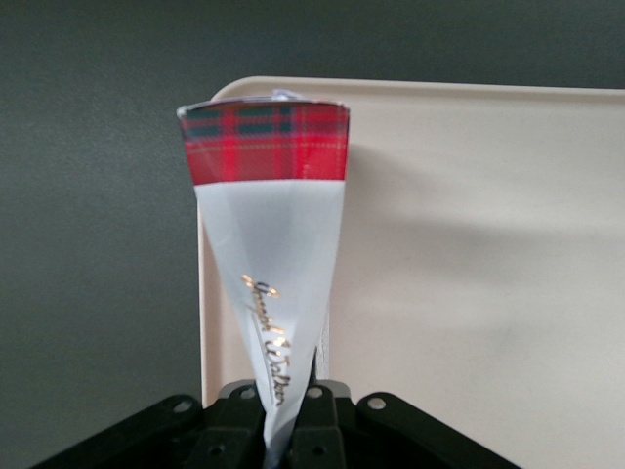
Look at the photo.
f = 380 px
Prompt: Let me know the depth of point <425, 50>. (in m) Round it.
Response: Estimated at 0.21m.

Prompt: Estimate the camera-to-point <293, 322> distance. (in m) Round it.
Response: Point <293, 322> sits about 0.10m away.

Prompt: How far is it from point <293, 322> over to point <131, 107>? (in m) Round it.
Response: Roughly 0.17m in a straight line.

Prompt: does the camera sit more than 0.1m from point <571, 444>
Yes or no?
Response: yes

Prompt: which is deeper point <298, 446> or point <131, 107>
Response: My answer is point <131, 107>.

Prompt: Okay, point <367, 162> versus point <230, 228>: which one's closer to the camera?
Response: Should be point <230, 228>.

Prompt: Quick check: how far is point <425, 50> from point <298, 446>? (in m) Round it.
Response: Somewhere around 0.21m.

